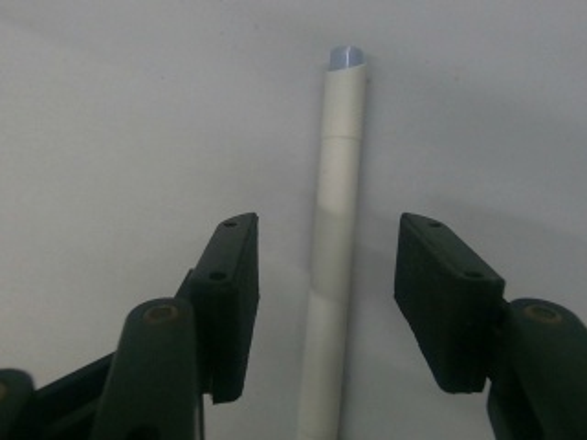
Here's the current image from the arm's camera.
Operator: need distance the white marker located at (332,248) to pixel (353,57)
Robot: about 2.4 inches
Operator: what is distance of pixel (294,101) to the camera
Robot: about 5.2 inches
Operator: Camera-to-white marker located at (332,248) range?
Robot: about 5.0 inches
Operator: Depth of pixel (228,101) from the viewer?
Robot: about 5.2 inches
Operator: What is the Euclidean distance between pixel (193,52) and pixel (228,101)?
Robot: about 0.8 inches
